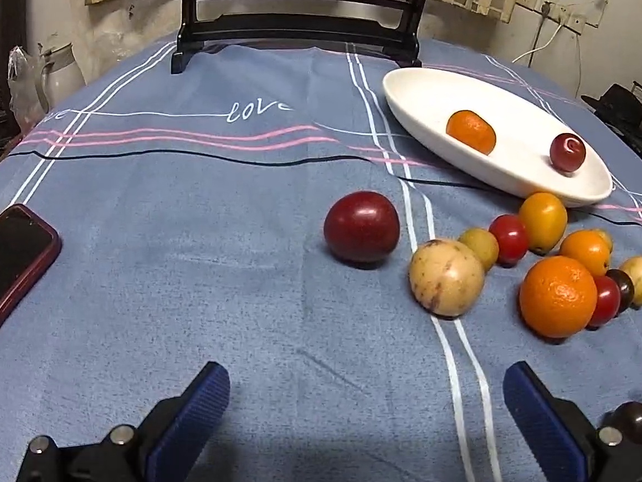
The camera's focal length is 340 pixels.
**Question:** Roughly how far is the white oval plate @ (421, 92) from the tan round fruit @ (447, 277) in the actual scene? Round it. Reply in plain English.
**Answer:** I get 27 centimetres.

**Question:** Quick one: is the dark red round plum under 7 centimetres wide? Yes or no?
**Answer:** yes

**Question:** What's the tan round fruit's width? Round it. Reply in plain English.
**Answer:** roughly 4 centimetres

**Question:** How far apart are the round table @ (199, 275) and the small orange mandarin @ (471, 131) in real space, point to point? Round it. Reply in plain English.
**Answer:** Roughly 22 centimetres in a straight line.

